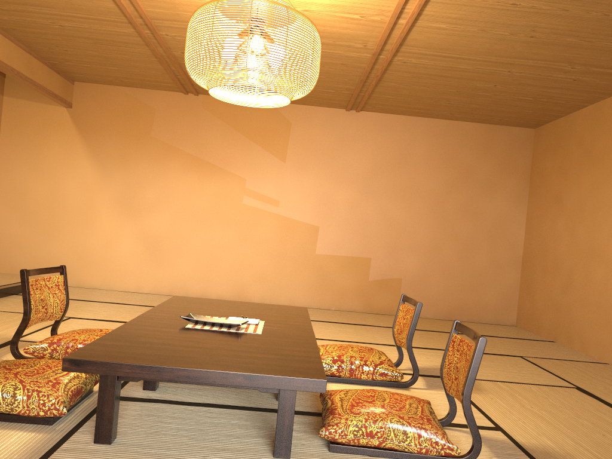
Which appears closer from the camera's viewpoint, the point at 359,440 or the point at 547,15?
the point at 359,440

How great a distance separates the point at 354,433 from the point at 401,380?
4.57 ft

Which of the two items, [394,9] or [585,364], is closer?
[394,9]

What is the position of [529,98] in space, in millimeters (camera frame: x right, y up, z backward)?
(2276, 1446, -5404)

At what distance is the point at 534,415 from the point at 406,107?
4101 mm

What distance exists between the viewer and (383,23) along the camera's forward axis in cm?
389

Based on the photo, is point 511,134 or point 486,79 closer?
point 486,79

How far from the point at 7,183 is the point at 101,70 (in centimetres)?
190

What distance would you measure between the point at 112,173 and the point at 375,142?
3.27m

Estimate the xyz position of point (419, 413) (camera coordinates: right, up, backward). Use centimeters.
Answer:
(51, -77, -236)

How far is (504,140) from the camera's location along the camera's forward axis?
6.66 metres

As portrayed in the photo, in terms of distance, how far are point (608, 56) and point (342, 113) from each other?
10.2 feet

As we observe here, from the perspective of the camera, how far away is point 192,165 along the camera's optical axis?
6.53 m

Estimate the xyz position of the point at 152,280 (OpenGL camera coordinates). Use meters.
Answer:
(-1.90, -0.50, -6.53)

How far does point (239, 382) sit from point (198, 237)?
15.4 ft

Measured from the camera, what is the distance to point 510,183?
6.67m

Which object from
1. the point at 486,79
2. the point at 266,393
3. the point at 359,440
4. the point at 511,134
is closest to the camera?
the point at 359,440

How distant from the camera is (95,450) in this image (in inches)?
80.0

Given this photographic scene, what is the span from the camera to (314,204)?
6589 millimetres

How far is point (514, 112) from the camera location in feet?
19.6

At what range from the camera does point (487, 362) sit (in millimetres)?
4326

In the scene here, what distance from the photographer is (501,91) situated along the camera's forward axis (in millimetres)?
5253

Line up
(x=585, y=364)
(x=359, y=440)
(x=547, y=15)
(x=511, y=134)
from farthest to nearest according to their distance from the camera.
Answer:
(x=511, y=134), (x=585, y=364), (x=547, y=15), (x=359, y=440)
